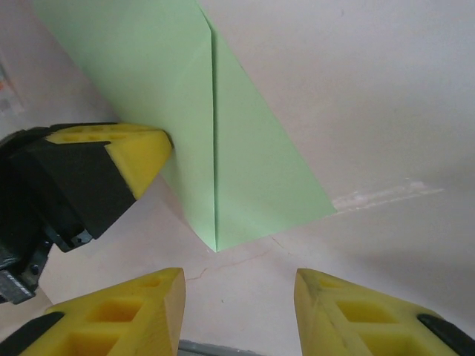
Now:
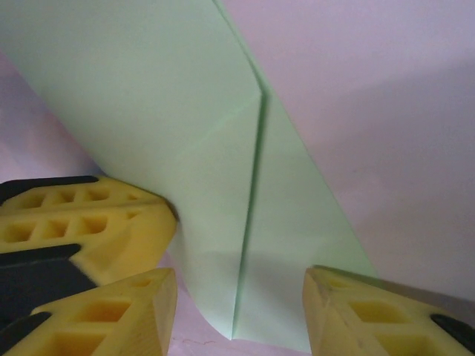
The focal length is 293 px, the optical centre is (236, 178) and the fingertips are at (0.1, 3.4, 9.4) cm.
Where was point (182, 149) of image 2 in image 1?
[170, 88]
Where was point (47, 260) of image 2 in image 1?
[90, 146]
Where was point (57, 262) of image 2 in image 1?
[96, 148]
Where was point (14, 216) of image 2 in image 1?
[65, 134]
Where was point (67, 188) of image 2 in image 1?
[96, 126]
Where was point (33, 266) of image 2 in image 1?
[82, 149]
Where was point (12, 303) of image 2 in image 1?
[66, 178]
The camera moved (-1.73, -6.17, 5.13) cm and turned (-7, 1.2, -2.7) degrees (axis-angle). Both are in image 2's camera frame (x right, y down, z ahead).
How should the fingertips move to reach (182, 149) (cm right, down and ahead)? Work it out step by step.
Match in image 1: (170, 88)
Lens distortion: small
Without the rotation = (170, 88) rotated by (7, -1.2, 2.7) degrees = (166, 43)
Parallax in y = 43 - 149 = -106 px
Pixels from centre = 43 - 178 = -135 px
Depth = (focal length * move down - pixels from centre * move ahead) / parallax = (293 * (-6.17) - (-135) * 5.13) / (-106) = (-1807.81 - (-692.55)) / (-106) = -1115.26 / (-106) = 10.5 cm
Right of the camera = (x - centre x) * depth / focal length = (182 - 236) * 10.5 / 293 = -1.9 cm
Down from the camera = (y - centre y) * depth / focal length = (149 - 178) * 10.5 / 293 = -1.0 cm
From the fingertips = (right, down, depth) - fingertips = (-1.9, -1.0, 10.5) - (0.1, 3.4, 9.4) = (-2.0, -4.4, 1.1) cm
Is that point where the fingertips would close? no
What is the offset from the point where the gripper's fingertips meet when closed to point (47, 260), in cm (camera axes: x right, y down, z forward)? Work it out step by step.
Match in image 1: (90, 146)
Lens distortion: small
Without the rotation = (90, 146) rotated by (7, -1.2, 2.7) degrees = (81, 101)
Parallax in y = 101 - 260 = -159 px
Pixels from centre = 101 - 178 = -77 px
Depth = (focal length * move down - pixels from centre * move ahead) / parallax = (293 * (-6.17) - (-77) * 5.13) / (-159) = (-1807.81 - (-395.01)) / (-159) = -1412.8 / (-159) = 8.9 cm
Right of the camera = (x - centre x) * depth / focal length = (47 - 236) * 8.9 / 293 = -5.7 cm
Down from the camera = (y - centre y) * depth / focal length = (260 - 178) * 8.9 / 293 = 2.5 cm
From the fingertips = (right, down, depth) - fingertips = (-5.7, 2.5, 8.9) - (0.1, 3.4, 9.4) = (-5.8, -0.9, -0.5) cm
Is that point where the fingertips would close? no
